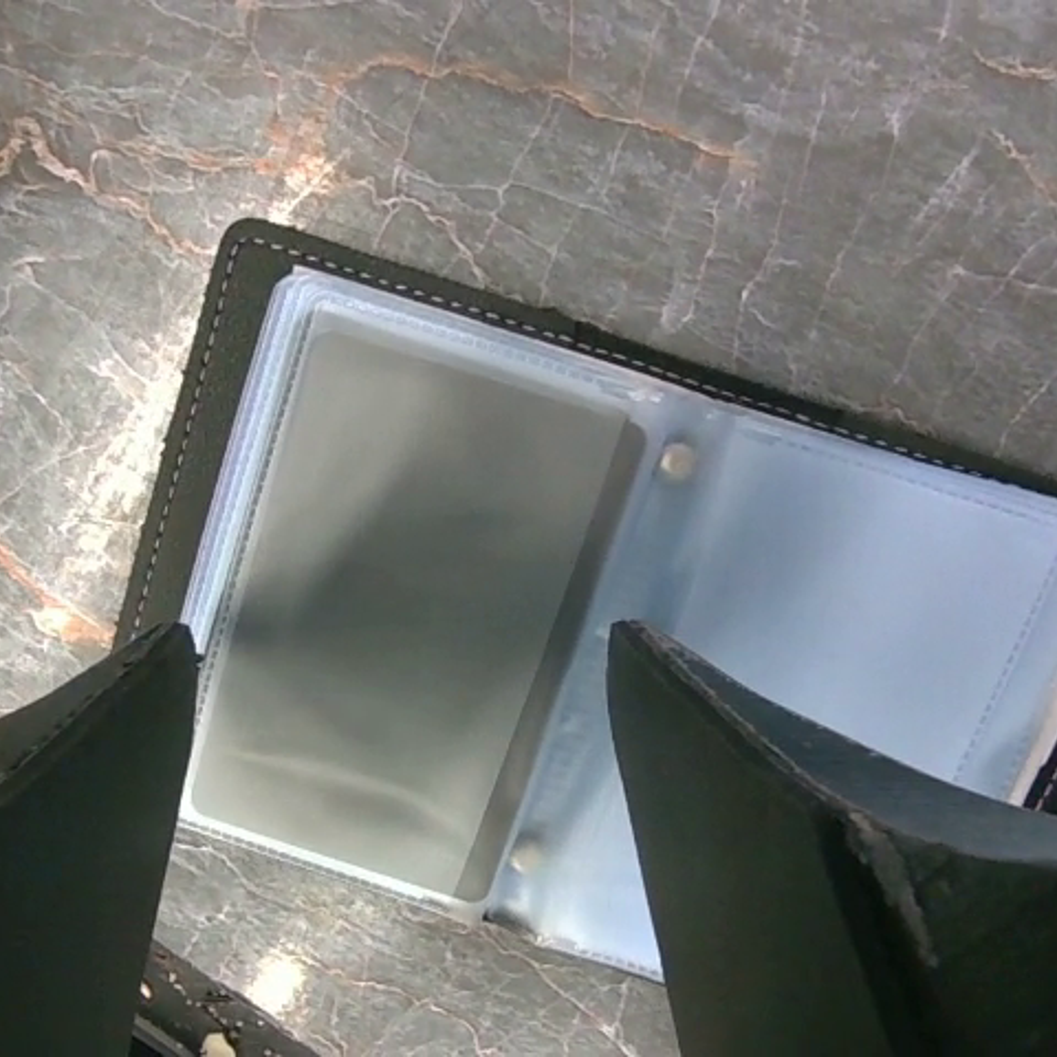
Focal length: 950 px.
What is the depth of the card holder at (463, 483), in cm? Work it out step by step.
Actual size ≈ 10.4 cm
Edges: (529, 931), (713, 371)
Apparent size = √((713 - 529)² + (931 - 371)²) = 589 px
Depth = focal length · actual size / apparent size = 950 · 10.4 / 589 = 16.8 cm
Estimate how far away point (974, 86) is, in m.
0.14
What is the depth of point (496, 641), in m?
0.16
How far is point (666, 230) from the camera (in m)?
0.15
